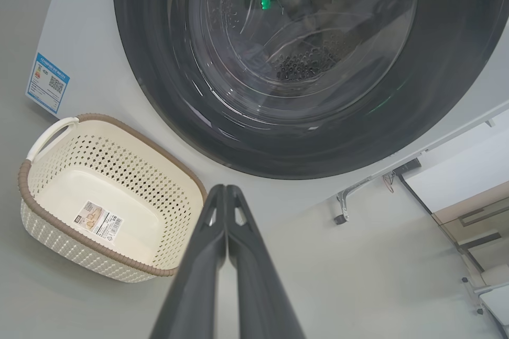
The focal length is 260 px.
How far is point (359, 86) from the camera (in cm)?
38.1
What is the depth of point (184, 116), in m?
0.45
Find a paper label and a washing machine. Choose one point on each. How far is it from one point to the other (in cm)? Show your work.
Paper label: pixel (103, 222), depth ≈ 48.8 cm
Washing machine: pixel (401, 50), depth ≈ 33.4 cm
Offset across the image ≈ 53.9 cm
Depth offset = 48.8 - 33.4 = 15.4 cm
Distance = √(offset across the image² + depth offset²) = √(53.9² + 15.4²) = 56.1 cm
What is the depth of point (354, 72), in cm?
38.0
